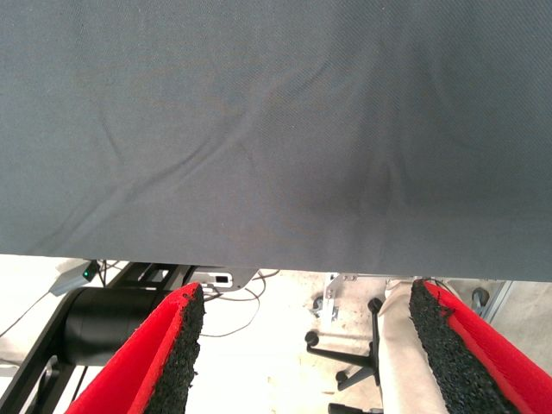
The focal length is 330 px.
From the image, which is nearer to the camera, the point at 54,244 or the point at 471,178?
the point at 471,178

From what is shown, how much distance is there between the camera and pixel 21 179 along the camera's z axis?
0.671 feet

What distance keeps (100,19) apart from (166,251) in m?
0.141

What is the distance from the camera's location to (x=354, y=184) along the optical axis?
19.6 centimetres

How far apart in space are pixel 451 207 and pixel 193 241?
167mm

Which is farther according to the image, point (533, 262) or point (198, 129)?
point (533, 262)

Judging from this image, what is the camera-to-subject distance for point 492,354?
0.068m

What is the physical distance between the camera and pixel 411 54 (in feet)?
0.514

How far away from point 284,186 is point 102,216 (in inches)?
4.81

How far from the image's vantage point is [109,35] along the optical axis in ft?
0.518

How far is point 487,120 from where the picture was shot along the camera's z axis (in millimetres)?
172

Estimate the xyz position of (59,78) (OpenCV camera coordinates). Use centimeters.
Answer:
(-11.3, -7.0, 17.0)

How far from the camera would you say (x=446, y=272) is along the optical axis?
0.749 ft

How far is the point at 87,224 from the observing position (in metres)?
0.221

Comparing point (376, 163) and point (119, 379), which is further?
point (376, 163)

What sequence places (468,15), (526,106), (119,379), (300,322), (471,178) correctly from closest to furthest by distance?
1. (119,379)
2. (468,15)
3. (526,106)
4. (471,178)
5. (300,322)

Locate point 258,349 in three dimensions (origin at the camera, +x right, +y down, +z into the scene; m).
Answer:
(-0.111, 0.774, 1.883)

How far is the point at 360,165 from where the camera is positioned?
19.0 cm

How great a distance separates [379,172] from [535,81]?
0.279 feet

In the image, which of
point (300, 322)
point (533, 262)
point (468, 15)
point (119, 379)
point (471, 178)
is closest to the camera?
point (119, 379)

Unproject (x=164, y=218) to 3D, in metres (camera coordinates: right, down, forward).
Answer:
(-0.074, 0.003, 0.217)

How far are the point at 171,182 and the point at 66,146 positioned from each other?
0.062 metres

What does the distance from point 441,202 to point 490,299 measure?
1.475 meters
